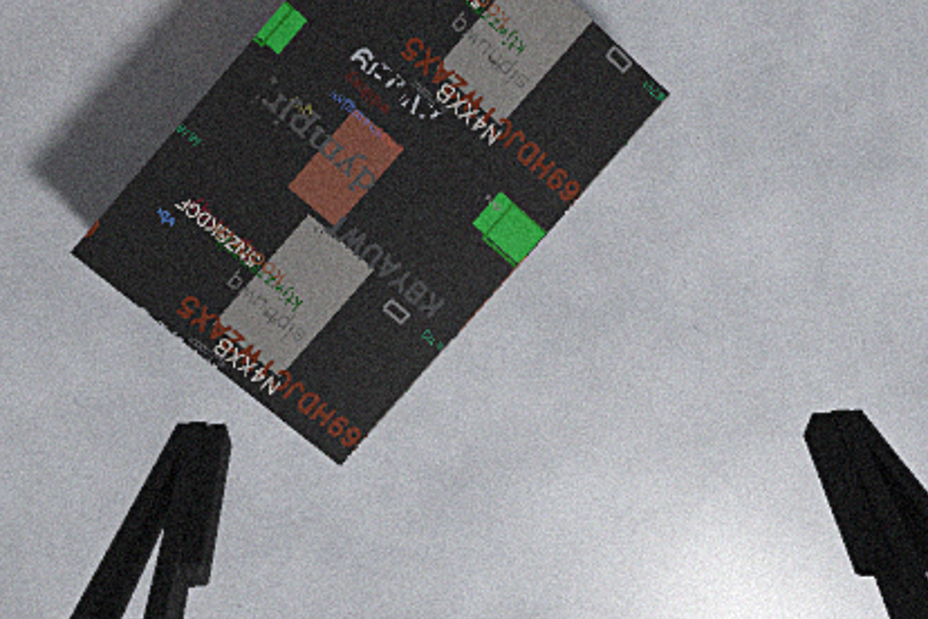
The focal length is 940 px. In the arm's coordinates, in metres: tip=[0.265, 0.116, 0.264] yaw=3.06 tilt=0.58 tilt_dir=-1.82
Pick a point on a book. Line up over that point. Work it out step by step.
Book: at (373, 164)
Spot straight below the gripper: (377, 172)
Offset right in the picture ≈ -0.002 m
Offset up in the picture ≈ 0.003 m
Picture right, in the arm's axes = (cos(yaw), sin(yaw)) = (cos(3.06), sin(3.06)) = (-0.997, 0.082)
Picture up, in the arm's axes = (-sin(yaw), cos(yaw)) = (-0.082, -0.997)
Move = offset right × picture right + offset up × picture up = -0.002 × (-0.997, 0.082) + 0.003 × (-0.082, -0.997) = (0.002, -0.003) m
Goal = tip + move = (0.265, 0.116) + (0.002, -0.003) = (0.267, 0.113) m
Length of the move = √(0.002² + (-0.003)²) = 0.004 m
Lined up already (within 0.02 m)? 0.004 < 0.02, so yes
